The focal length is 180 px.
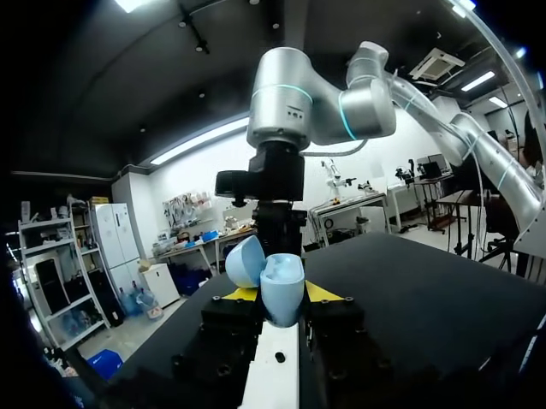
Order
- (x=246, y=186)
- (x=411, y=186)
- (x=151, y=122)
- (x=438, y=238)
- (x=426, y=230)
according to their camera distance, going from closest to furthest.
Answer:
(x=246, y=186), (x=438, y=238), (x=426, y=230), (x=411, y=186), (x=151, y=122)

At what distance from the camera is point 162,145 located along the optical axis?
295.6cm

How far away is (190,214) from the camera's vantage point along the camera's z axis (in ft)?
10.72

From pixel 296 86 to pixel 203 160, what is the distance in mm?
3471

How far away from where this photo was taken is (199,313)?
0.36 m

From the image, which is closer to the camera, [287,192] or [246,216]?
[287,192]

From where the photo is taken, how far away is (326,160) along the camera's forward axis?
2791 mm

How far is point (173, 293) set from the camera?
2.25m

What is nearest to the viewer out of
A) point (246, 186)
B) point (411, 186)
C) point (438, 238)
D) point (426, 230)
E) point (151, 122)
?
point (246, 186)

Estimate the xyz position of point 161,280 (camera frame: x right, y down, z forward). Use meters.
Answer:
(-1.696, 1.093, 2.154)

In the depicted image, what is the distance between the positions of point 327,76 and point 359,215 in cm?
265.2

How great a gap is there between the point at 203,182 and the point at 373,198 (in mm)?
2913

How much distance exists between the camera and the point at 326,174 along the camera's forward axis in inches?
115.03

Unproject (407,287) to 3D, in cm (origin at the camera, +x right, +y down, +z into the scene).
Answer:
(23.1, 14.2, 22.2)

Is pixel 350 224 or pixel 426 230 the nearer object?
pixel 426 230

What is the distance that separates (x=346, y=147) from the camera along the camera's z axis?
2.91 meters

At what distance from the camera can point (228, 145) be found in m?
3.27

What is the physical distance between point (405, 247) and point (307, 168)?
2.70m

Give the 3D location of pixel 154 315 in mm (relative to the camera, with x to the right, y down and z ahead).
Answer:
(-1581, 1393, 1638)

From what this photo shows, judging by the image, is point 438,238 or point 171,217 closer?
point 438,238

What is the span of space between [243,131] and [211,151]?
0.72 metres

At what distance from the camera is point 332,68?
98.15 inches

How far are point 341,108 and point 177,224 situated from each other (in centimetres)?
374.4
